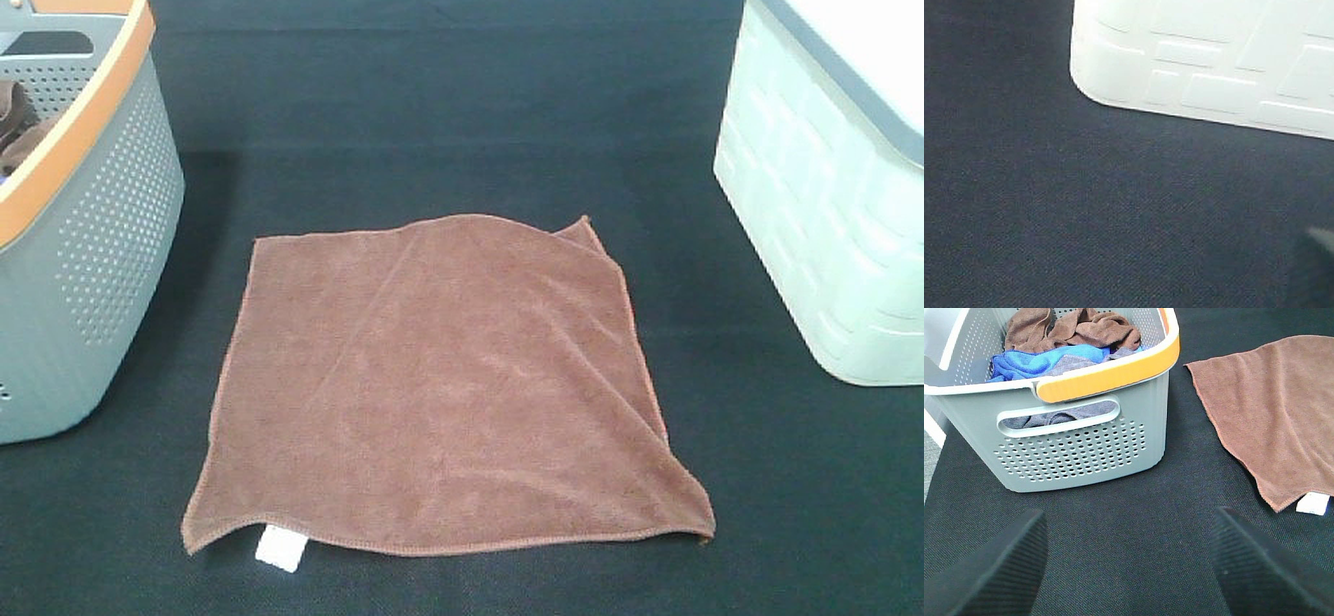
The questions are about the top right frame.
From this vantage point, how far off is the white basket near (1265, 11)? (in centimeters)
Approx. 35.5 centimeters
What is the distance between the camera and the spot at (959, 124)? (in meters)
Approx. 0.424 meters
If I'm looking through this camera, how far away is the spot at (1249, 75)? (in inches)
Approx. 15.9 inches
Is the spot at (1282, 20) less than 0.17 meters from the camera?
No
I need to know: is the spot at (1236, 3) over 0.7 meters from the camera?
No
